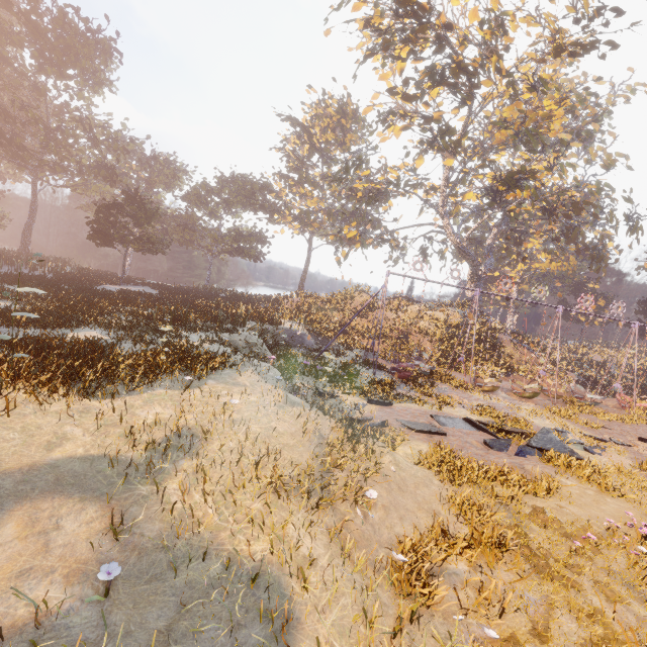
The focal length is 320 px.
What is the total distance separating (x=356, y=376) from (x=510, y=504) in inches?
402

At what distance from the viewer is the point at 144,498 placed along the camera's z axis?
521 centimetres

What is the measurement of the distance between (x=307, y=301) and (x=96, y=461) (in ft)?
101

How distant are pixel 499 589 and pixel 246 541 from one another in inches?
149

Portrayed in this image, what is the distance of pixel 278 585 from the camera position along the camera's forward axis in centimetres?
423

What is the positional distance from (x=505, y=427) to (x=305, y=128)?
47.6 meters

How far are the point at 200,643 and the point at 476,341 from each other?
1135 inches

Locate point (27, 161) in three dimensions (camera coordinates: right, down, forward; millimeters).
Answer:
(-30421, -16693, 33281)

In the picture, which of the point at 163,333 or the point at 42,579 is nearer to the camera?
the point at 42,579

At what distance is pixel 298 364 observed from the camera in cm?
1764

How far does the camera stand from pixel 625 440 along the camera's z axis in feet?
51.1

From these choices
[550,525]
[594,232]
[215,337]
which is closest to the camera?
[550,525]

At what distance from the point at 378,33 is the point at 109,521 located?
2754 centimetres

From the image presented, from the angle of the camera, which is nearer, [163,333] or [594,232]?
[163,333]

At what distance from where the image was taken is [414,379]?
62.4 feet

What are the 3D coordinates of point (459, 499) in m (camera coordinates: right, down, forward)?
(2.92, 3.78, 6.94)

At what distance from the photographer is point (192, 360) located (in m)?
10.4

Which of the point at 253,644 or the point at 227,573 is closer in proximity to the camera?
the point at 253,644

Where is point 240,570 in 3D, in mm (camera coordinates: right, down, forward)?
(-1125, 3334, 4363)

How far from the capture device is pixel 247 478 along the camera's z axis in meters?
5.72

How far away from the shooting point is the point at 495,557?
18.4ft

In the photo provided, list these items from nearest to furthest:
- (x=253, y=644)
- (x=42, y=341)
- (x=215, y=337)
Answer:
(x=253, y=644), (x=42, y=341), (x=215, y=337)

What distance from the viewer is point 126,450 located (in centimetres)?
611
